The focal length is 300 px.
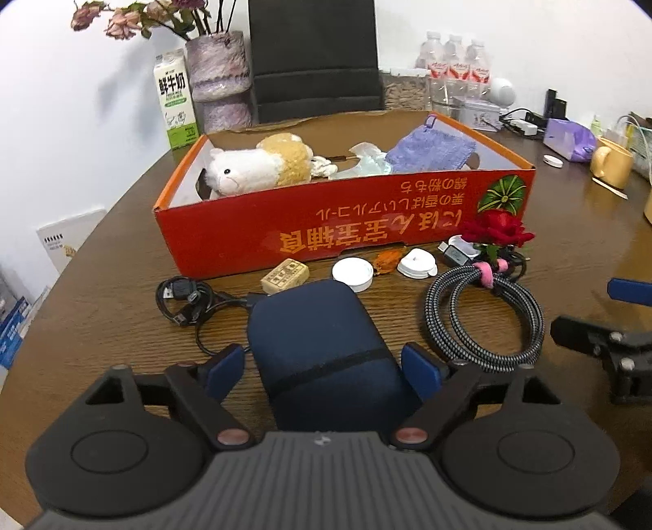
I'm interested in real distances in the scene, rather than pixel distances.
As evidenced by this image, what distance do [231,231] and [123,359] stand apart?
129 mm

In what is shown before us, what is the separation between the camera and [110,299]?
0.234 m

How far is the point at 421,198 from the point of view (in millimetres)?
222

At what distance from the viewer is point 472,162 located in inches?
12.24

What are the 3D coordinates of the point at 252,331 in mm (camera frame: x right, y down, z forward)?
(-36, 29, 149)

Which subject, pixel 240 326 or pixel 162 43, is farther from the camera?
pixel 162 43

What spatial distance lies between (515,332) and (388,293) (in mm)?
99

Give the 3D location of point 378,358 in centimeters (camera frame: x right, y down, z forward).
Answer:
(2.5, 3.8, 13.2)

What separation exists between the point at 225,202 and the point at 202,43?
50.6 centimetres

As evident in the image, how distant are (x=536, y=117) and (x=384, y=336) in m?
0.846

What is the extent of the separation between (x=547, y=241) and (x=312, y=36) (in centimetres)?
54.7

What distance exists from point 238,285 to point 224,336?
0.050 meters

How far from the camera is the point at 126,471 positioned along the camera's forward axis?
0.040 meters

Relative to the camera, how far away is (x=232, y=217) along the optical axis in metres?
0.205

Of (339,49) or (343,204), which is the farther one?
(339,49)

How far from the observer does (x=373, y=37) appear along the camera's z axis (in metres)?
0.463

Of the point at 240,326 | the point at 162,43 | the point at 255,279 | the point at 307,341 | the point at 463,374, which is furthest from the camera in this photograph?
the point at 162,43

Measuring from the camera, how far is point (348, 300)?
157 millimetres

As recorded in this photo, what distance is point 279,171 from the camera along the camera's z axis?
1.029ft

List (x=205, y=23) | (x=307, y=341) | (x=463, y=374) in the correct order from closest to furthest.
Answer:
(x=463, y=374) → (x=307, y=341) → (x=205, y=23)

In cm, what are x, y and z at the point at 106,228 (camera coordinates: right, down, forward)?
(-30.4, -6.2, 34.4)

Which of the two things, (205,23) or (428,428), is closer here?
(428,428)

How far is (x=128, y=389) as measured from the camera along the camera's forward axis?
2.84 inches
